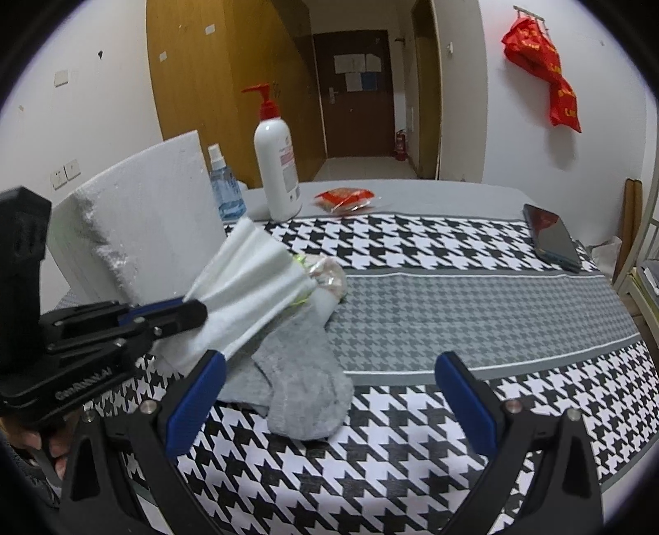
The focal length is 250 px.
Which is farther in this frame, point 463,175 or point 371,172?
point 371,172

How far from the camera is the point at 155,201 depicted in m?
0.17

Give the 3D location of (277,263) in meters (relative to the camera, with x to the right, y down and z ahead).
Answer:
(-0.035, -0.011, 0.165)

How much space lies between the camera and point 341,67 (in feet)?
8.56

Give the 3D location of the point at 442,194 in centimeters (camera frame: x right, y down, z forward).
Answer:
(19.3, -14.8, 38.5)

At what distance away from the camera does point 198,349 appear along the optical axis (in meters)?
0.15

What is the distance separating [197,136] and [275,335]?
22.0cm

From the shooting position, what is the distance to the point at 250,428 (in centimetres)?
13.9

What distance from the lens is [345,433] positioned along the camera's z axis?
0.439ft

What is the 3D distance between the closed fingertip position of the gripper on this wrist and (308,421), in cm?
4.2

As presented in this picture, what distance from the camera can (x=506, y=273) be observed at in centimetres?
22.2

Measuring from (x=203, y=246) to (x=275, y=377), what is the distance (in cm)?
17.5

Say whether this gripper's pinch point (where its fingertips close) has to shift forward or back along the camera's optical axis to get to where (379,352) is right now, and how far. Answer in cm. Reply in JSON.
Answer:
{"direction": "forward", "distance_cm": 4.8}

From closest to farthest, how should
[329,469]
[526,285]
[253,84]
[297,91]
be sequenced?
[329,469]
[526,285]
[253,84]
[297,91]

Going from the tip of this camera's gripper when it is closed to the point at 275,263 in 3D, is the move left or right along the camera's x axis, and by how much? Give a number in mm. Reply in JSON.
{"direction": "left", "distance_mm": 37}

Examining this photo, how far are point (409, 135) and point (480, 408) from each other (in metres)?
3.61

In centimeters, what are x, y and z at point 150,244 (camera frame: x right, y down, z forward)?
(-15.2, -3.0, 17.2)

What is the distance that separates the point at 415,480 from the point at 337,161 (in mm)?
3775

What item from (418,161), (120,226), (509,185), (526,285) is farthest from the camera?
(418,161)

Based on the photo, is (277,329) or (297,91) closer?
(277,329)

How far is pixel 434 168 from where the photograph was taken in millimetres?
2387

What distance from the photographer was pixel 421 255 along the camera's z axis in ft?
0.85

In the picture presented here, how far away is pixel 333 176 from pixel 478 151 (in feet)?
6.72

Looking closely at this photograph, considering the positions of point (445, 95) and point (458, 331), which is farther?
point (445, 95)

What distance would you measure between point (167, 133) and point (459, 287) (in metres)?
1.76

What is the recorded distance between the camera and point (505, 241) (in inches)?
10.51

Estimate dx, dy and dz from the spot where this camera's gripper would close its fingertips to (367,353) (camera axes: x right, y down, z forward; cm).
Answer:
(2.6, 1.7, 4.9)
